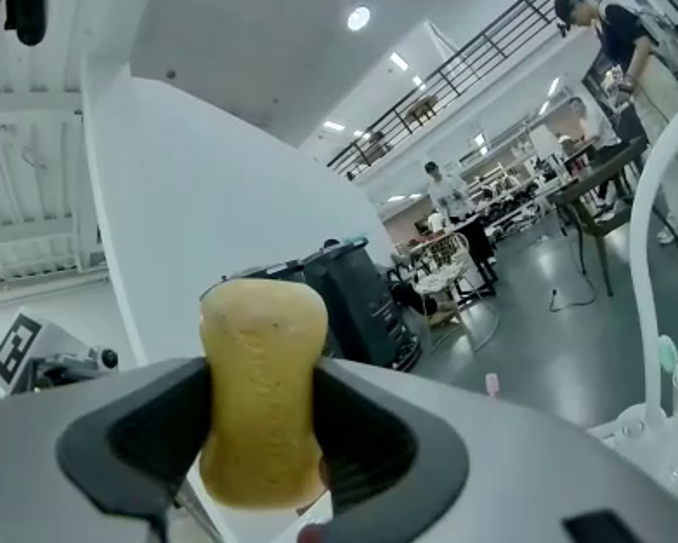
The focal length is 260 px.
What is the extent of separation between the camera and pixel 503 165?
532.0 cm

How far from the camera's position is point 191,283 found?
2.676ft

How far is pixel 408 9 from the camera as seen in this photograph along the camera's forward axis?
13.113 ft

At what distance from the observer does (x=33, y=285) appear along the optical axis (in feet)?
6.567

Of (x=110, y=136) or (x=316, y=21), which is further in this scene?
(x=316, y=21)

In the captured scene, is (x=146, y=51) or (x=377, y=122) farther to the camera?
(x=377, y=122)

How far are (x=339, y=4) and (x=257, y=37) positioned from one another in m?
1.803

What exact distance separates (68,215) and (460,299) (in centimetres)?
434.4

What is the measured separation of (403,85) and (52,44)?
648.4 centimetres

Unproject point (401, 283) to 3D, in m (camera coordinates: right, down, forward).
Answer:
(0.616, 0.123, 2.668)

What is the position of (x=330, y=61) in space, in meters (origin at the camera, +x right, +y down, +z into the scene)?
(0.067, -4.704, 4.922)

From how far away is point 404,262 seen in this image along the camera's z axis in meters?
3.967

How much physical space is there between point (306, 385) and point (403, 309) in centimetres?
268.0

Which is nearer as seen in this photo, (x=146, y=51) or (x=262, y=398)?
(x=262, y=398)

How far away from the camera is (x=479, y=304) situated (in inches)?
99.79

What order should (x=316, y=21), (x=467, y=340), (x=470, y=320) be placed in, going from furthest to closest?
(x=316, y=21) > (x=470, y=320) > (x=467, y=340)

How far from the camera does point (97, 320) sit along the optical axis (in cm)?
279.9

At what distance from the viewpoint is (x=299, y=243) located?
245.2 centimetres

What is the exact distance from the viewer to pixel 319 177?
3.432 m

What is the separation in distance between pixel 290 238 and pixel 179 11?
433.5 cm

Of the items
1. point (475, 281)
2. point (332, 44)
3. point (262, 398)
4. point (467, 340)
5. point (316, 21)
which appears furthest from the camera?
point (332, 44)

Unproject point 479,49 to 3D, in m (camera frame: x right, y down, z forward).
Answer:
(3.139, -4.210, 4.151)

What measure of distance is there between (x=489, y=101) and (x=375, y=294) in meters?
4.904
